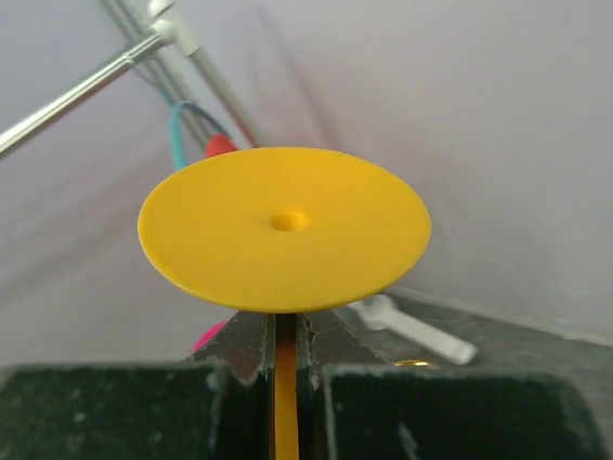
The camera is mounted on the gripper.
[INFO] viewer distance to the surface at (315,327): 0.094 m.
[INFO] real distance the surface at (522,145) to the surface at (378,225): 0.382 m.
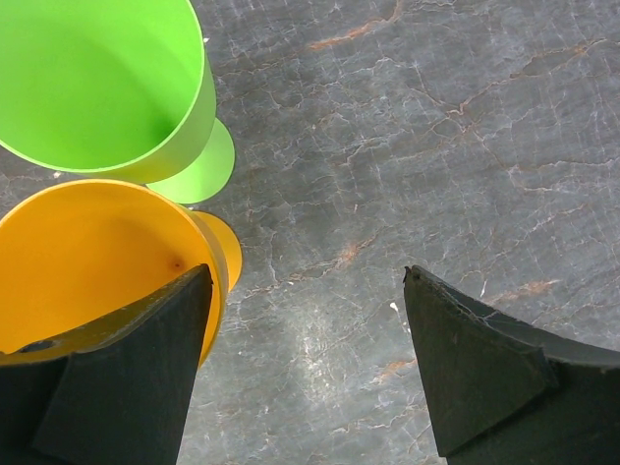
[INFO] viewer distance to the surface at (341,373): 0.306 m.
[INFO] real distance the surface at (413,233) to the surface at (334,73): 0.144 m.
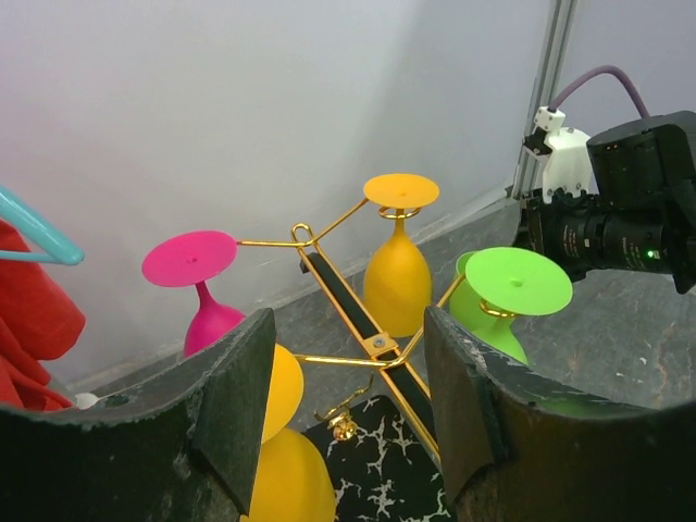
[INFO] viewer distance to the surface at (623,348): 0.591 m.
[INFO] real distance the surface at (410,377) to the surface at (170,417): 0.204 m.
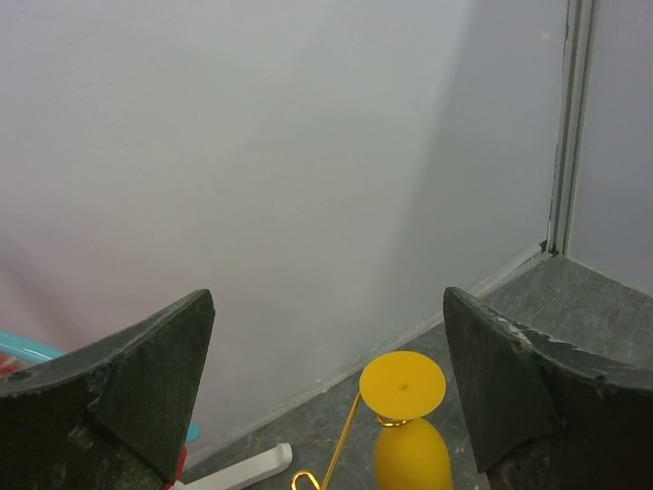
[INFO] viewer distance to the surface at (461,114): 0.616 m.
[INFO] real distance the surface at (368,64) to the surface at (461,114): 0.190 m.
